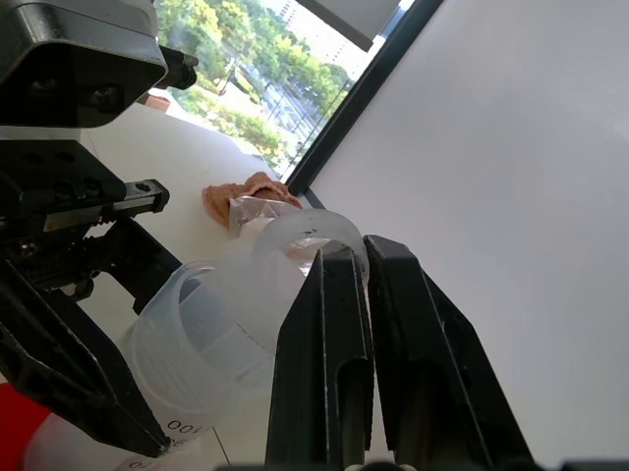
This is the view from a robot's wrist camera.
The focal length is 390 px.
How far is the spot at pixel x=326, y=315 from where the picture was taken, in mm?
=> 65 mm
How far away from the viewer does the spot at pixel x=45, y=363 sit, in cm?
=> 9.3 cm
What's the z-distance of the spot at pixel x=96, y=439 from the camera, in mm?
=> 100 mm
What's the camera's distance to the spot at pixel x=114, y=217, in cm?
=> 14.9 cm
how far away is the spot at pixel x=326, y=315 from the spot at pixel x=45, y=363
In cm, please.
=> 7.5 cm
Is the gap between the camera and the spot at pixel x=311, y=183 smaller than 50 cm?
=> no
